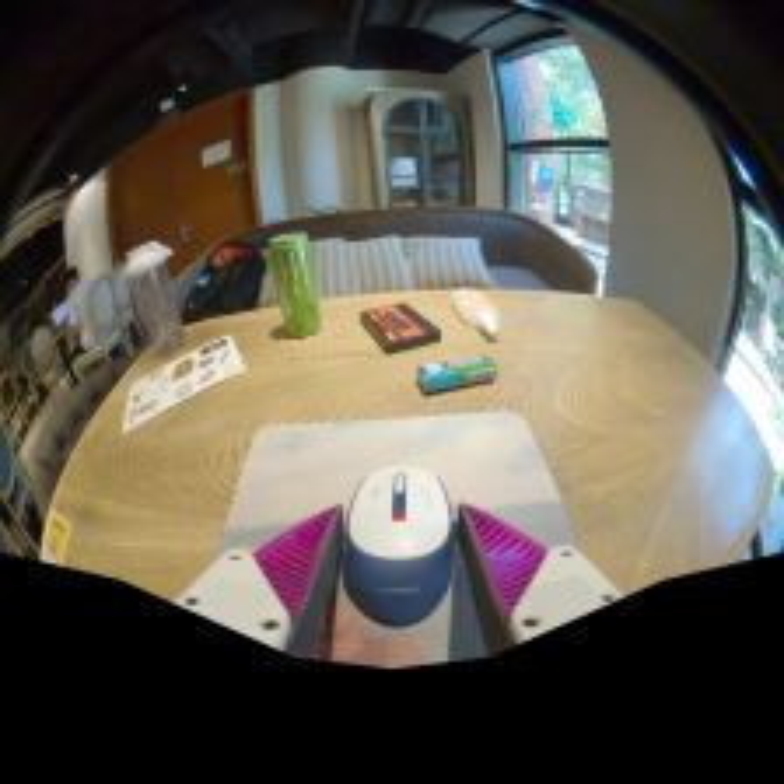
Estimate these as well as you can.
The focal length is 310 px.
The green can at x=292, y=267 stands 141 millimeters high.
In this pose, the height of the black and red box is 15 millimeters.
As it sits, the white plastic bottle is 21 millimeters tall.
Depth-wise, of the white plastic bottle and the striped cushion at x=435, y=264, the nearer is the white plastic bottle.
